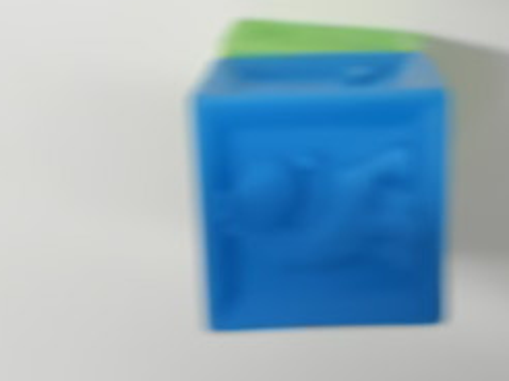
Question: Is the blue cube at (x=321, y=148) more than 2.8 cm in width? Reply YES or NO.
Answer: YES

